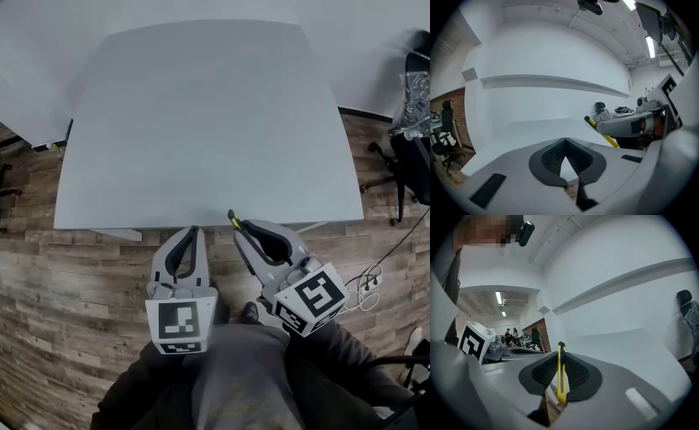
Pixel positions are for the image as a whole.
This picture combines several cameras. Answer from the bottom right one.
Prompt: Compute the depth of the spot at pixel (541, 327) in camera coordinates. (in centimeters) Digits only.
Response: 254.5

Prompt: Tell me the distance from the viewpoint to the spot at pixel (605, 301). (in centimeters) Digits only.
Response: 84.7

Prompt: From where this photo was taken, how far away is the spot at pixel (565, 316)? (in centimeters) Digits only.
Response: 149.2

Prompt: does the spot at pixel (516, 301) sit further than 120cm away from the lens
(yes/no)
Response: yes

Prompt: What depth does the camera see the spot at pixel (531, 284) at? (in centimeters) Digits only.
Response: 144.1

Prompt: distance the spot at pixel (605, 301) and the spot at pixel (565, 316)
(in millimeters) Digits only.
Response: 907

